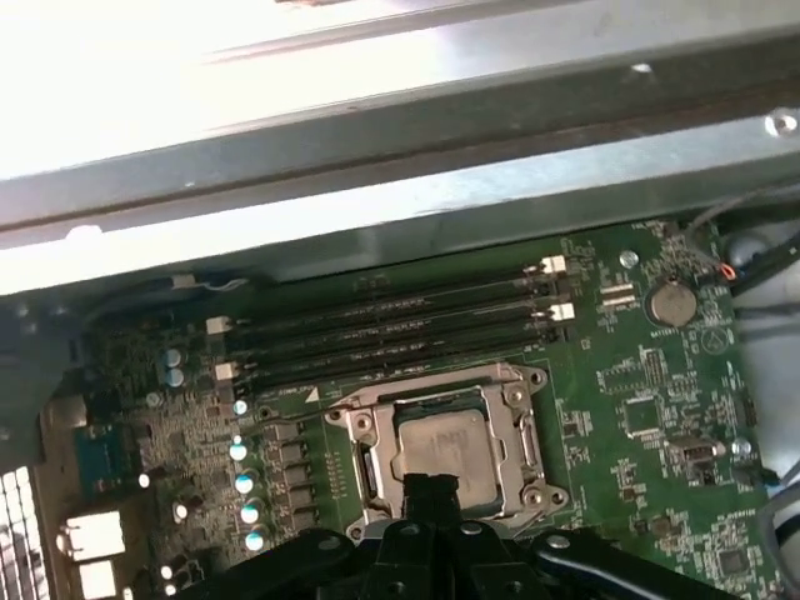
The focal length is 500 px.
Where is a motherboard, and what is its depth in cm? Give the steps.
Pixel: (563, 374)
Edge pixels: (84, 490), (751, 404)
Span in the image = √((751 - 84)² + (490 - 404)²) = 673 px
Actual span ≈ 30.0 cm
Depth = focal length × actual span / span in the image = 500 × 30.0 / 673 = 22.3 cm
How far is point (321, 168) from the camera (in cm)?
8.0
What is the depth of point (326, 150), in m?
0.079
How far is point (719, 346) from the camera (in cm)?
22.7
